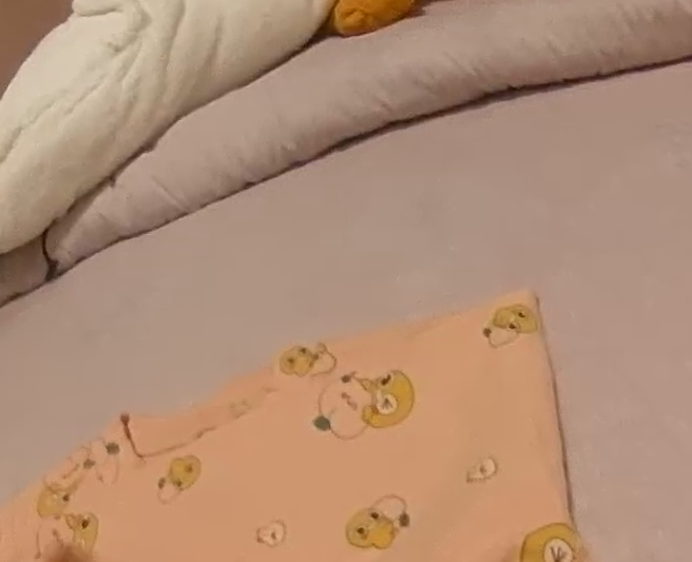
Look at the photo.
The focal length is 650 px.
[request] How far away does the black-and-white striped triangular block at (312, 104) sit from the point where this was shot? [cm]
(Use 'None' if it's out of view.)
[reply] None
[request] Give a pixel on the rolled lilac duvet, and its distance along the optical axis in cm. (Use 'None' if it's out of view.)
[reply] (537, 35), 50.7 cm
